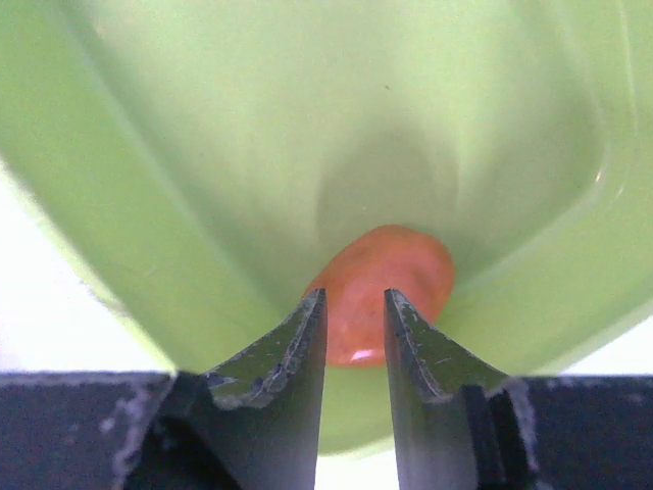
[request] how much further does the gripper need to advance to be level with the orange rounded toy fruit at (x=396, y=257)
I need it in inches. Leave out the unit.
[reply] 2.6
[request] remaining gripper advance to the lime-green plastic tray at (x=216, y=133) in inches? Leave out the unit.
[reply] 5.0
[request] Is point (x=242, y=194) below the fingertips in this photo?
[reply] no
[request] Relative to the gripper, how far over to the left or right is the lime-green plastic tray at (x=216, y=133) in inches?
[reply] left by 3.1
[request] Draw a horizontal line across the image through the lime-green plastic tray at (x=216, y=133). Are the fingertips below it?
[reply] yes
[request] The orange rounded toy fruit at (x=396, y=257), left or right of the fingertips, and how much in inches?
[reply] right by 0.9
